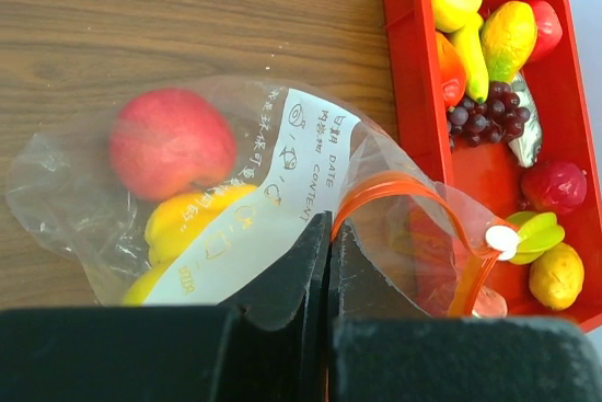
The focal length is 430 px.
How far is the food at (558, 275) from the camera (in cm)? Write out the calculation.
Actual size ~ 7.6 cm
Endpoints: (537, 298), (578, 256)
Apparent size = sqrt((578 - 537)**2 + (298 - 256)**2) = 59 px
Distance from the camera = focal length * actual size / apparent size = 430 * 7.6 / 59 = 55.4 cm
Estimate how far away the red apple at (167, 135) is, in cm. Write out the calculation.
Actual size ~ 6.9 cm
Endpoints: (155, 90), (184, 191)
Apparent size = sqrt((184 - 155)**2 + (191 - 90)**2) = 105 px
Distance from the camera = focal length * actual size / apparent size = 430 * 6.9 / 105 = 28.3 cm
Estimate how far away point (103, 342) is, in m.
0.031
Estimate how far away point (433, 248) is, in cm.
17.3
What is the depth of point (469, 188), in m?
0.515
